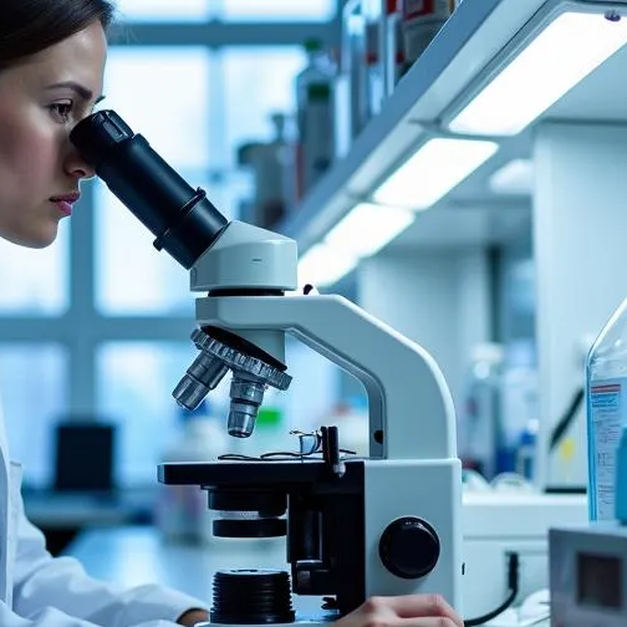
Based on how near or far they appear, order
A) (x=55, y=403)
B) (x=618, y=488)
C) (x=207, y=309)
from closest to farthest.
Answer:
(x=618, y=488) → (x=207, y=309) → (x=55, y=403)

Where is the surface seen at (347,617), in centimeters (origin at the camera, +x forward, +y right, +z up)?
(113, 2, -23)

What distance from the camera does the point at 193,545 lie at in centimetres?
333

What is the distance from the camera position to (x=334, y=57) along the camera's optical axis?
9.70ft

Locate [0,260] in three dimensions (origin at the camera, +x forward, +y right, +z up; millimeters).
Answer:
(5557, -1167, 197)

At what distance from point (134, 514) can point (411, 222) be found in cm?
266

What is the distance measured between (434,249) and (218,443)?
83 cm

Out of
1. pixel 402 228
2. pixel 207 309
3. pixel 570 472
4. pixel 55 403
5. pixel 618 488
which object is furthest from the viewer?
pixel 55 403

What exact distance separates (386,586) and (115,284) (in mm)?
4463

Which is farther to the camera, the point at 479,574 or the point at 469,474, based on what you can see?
the point at 469,474

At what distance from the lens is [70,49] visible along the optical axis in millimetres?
1442

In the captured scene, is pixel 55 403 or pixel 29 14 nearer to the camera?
pixel 29 14

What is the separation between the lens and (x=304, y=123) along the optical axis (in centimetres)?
300

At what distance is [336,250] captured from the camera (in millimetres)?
3011

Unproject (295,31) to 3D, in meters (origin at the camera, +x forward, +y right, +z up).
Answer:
(5.74, -0.07, 1.08)

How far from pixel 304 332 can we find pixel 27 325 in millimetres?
4377

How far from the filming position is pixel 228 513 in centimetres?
129

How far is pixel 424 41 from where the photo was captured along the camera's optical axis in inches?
66.5

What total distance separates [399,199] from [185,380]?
1018 millimetres

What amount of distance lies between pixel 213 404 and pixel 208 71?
134cm

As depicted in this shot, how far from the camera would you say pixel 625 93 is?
169 centimetres

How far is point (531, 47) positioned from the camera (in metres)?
1.31
